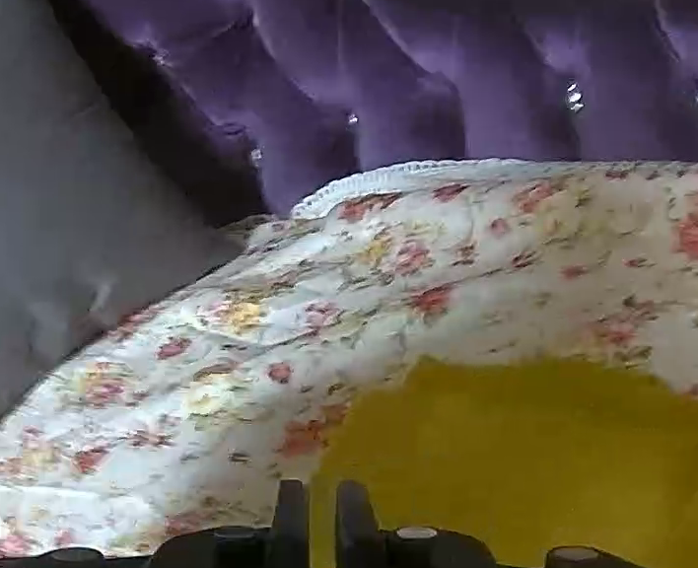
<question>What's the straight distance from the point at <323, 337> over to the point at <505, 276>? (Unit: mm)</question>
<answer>That's roughly 109 mm.</answer>
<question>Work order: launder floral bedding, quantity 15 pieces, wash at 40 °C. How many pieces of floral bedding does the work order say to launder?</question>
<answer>15 pieces</answer>
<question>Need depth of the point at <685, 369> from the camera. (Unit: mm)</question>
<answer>287 mm from the camera.</answer>
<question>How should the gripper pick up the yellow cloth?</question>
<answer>Pinch a raised fold or an edge of the yellow cloth gently and lift slowly, so the floral fabric beneath isn't caught too.</answer>
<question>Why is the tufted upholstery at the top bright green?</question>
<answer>It isn't green; the tufted upholstery is purple.</answer>
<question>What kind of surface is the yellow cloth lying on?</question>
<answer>A floral-patterned fabric</answer>
